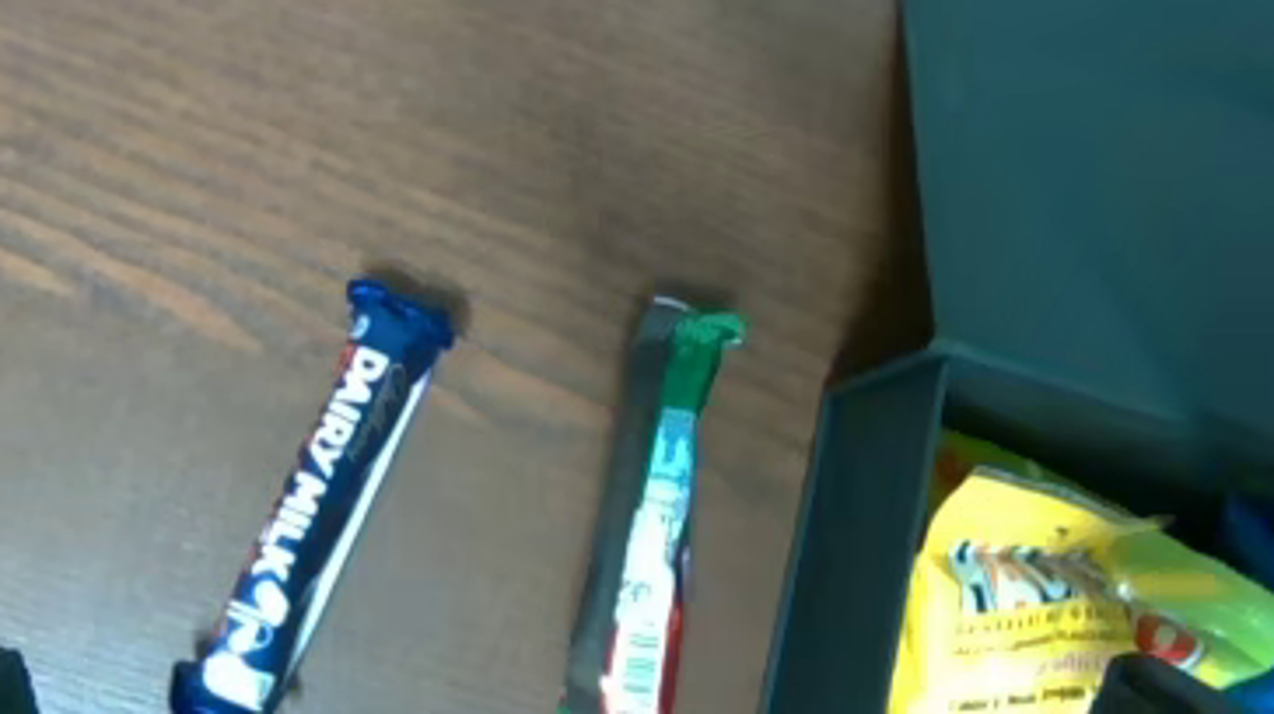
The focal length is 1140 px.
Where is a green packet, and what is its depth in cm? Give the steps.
Position in the image: (624, 656)
Endpoints: (599, 511), (689, 528)
Apparent size = sqrt((689 - 599)^2 + (528 - 511)^2) = 92 px
True size: about 2.8 cm
Distance = focal length * true size / apparent size = 1140 * 2.8 / 92 = 34.7 cm
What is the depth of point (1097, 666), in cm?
32.6
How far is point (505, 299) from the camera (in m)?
0.386
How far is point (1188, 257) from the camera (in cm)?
37.3
